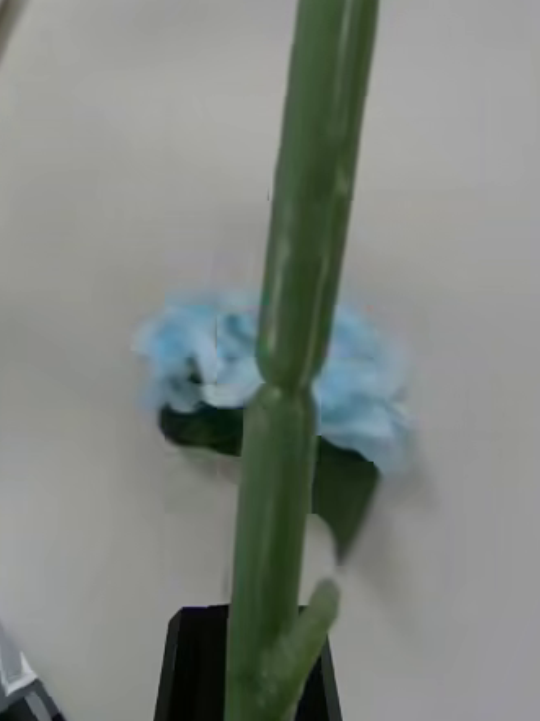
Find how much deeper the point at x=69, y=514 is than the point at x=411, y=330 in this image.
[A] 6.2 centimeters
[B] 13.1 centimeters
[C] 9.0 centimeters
[B]

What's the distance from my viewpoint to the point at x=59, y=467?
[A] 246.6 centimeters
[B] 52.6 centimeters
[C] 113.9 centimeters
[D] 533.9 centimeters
[B]

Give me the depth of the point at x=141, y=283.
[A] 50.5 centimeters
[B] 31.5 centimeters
[A]

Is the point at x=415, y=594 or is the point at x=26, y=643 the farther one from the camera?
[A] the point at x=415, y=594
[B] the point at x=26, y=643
[B]

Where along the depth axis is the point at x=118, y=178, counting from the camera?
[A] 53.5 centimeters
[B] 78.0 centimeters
[A]

